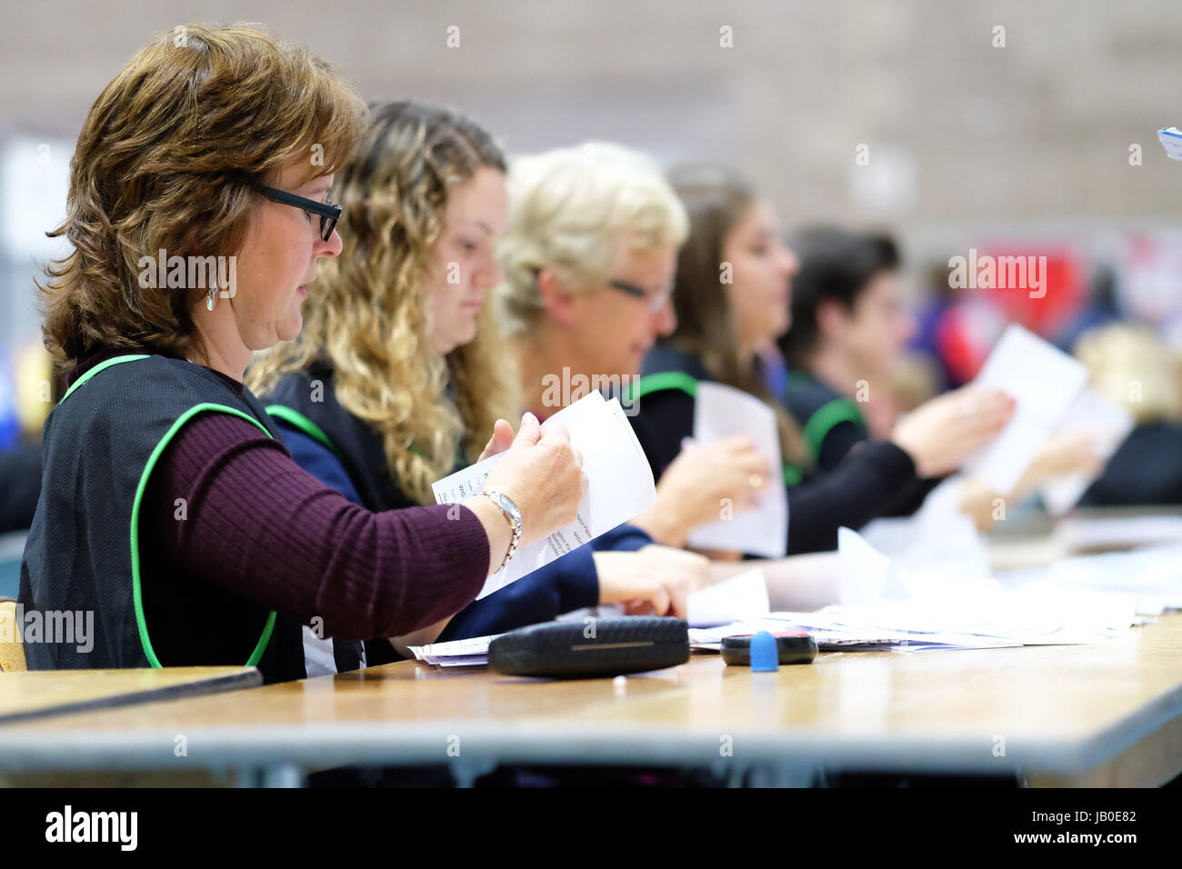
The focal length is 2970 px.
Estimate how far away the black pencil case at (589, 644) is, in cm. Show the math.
Opposite edges: (487, 653), (690, 645)
Real span ≈ 16.0 cm
Span in the image = sqrt((690 - 487)^2 + (653 - 645)^2) = 203 px
Depth = focal length * real span / span in the image = 2970 * 16.0 / 203 = 234.1 cm
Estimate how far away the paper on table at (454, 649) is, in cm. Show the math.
Opposite edges: (410, 648), (499, 636)
Real span ≈ 7.5 cm
Span in the image = sqrt((499 - 410)^2 + (648 - 636)^2) = 90 px
Depth = focal length * real span / span in the image = 2970 * 7.5 / 90 = 247.5 cm
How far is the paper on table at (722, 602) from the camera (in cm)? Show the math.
Opposite edges: (687, 609), (768, 592)
Real span ≈ 7.6 cm
Span in the image = sqrt((768 - 687)^2 + (609 - 592)^2) = 83 px
Depth = focal length * real span / span in the image = 2970 * 7.6 / 83 = 272.0 cm
